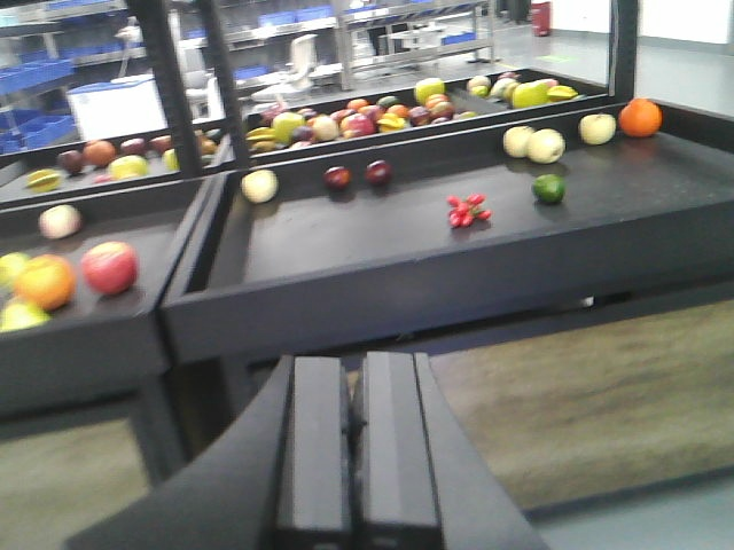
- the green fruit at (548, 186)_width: 5.9 centimeters.
